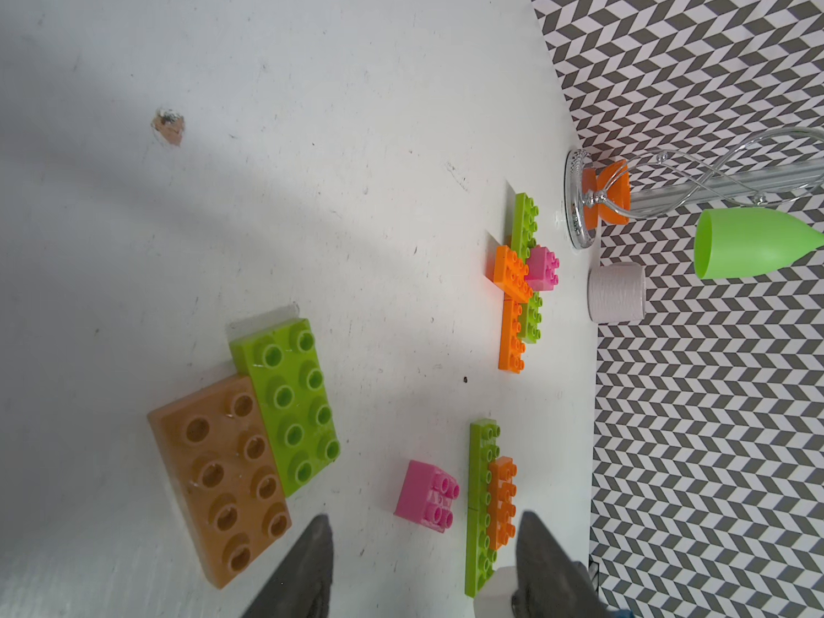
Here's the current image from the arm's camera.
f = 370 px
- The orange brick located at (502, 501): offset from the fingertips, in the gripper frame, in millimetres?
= 82 right, 182 down, 142 forward
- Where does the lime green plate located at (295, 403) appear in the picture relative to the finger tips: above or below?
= Above
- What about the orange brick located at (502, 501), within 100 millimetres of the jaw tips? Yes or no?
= No
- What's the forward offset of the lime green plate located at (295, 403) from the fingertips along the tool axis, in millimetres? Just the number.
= 61
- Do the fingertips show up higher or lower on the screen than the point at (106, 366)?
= Lower
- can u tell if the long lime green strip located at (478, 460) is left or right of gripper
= right
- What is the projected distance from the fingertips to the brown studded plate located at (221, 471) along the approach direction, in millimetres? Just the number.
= 29
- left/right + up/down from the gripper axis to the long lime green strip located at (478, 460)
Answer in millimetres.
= 62 right, 149 down
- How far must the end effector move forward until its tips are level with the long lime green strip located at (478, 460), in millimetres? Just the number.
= 152
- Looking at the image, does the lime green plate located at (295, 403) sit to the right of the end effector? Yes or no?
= No
